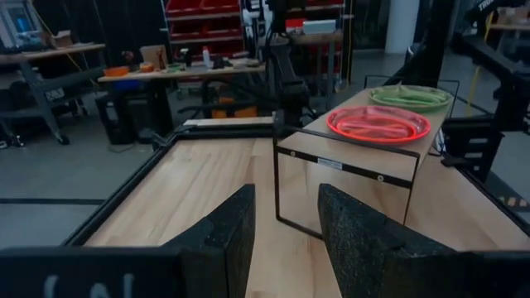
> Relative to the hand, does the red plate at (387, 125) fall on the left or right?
My answer: right.
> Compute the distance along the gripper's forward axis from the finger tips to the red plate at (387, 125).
That'd be 0.333 metres.
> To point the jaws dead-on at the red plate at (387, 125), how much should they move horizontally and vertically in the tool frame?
It's 0.186 metres right and 0.054 metres down.
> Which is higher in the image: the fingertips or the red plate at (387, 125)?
The red plate at (387, 125) is higher in the image.
